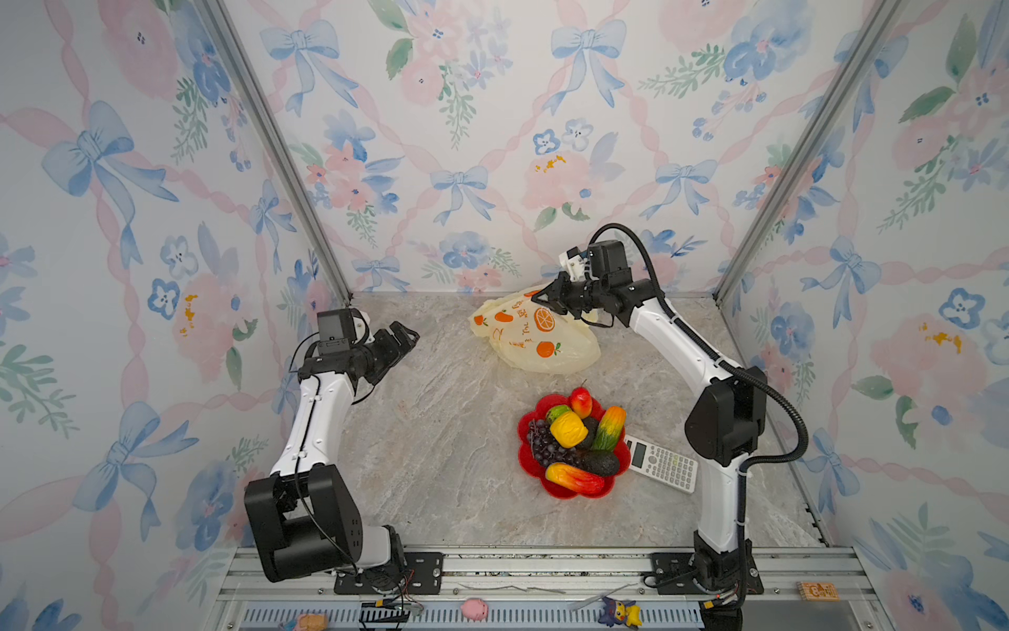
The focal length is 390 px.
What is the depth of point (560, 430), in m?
0.837
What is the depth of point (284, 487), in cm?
43.7
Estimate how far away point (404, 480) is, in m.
0.873
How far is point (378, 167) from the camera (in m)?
0.966
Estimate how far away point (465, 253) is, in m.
1.174
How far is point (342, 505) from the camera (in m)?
0.427
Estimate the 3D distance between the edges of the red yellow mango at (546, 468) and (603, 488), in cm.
12.2
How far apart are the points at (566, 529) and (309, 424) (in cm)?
56.5
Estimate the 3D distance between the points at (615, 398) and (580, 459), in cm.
22.1
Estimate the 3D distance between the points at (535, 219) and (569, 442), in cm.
60.6
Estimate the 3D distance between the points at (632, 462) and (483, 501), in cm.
34.3
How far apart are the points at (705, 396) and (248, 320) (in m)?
0.866
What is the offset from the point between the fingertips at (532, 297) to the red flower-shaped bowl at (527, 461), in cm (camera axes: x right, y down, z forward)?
-1.2, 36.3, -1.4
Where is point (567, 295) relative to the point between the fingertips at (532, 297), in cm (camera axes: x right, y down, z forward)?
6.7, 0.4, -8.3
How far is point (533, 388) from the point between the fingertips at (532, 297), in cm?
27.2
